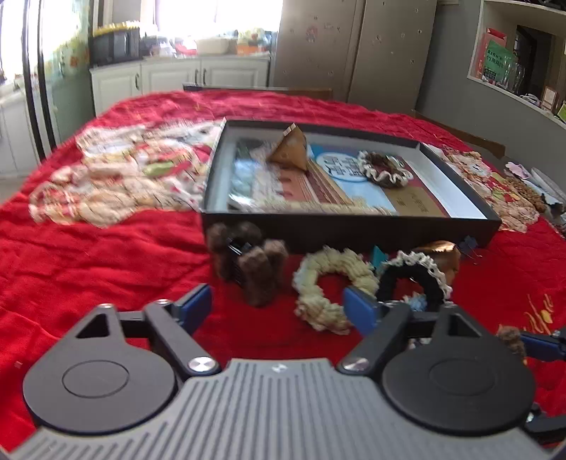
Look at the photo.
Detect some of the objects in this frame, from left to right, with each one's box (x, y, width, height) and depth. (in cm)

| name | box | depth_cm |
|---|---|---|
| floral placemat | [29, 120, 191, 107] | 27.9 |
| black microwave | [89, 27, 52, 39] | 125.8 |
| white cabinet | [91, 63, 51, 52] | 143.4 |
| white cabinet | [142, 59, 59, 35] | 147.8 |
| white cabinet | [200, 57, 68, 31] | 152.9 |
| black rectangular tray | [202, 120, 299, 134] | 19.6 |
| brown fuzzy scrunchie | [206, 222, 82, 84] | 16.2 |
| brown triangular pouch | [267, 123, 40, 48] | 29.7 |
| gray refrigerator | [272, 0, 165, 113] | 118.6 |
| cream scrunchie | [292, 246, 87, 89] | 15.3 |
| brown and white scrunchie | [357, 151, 56, 37] | 29.8 |

